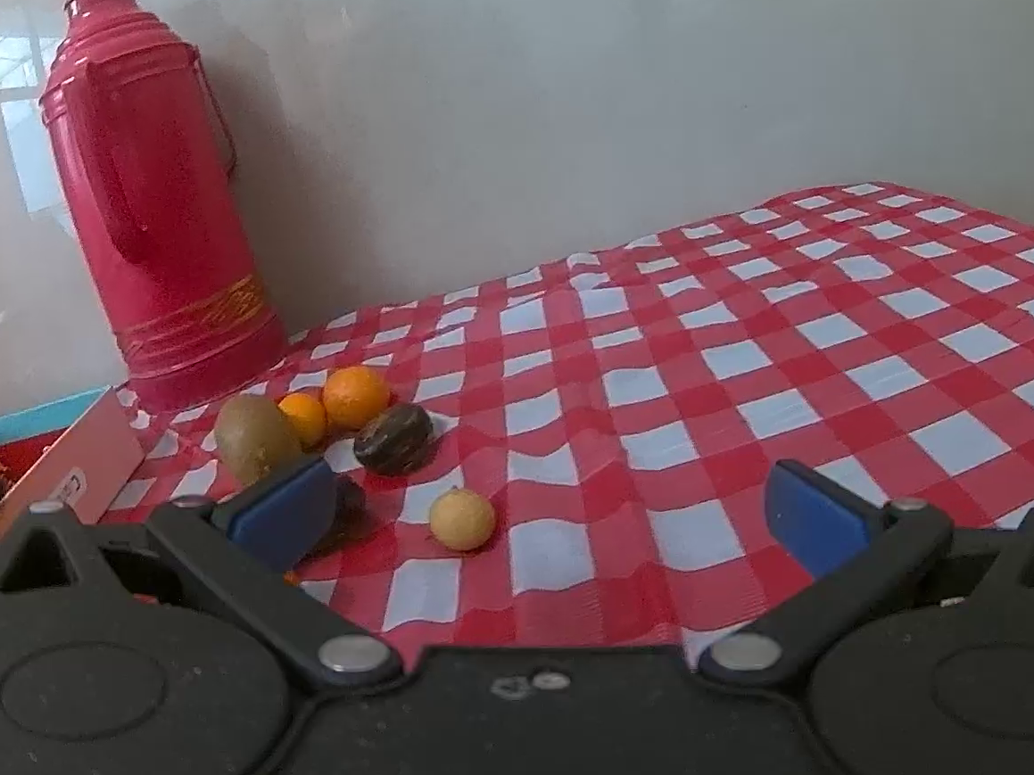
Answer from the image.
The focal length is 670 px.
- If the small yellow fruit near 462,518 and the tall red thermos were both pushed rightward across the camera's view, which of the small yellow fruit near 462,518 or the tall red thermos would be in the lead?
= the small yellow fruit
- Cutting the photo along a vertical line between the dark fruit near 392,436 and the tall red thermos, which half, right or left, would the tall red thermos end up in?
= left
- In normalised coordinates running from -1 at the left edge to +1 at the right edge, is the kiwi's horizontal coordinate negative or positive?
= negative
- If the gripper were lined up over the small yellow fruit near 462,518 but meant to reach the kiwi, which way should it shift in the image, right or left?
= left
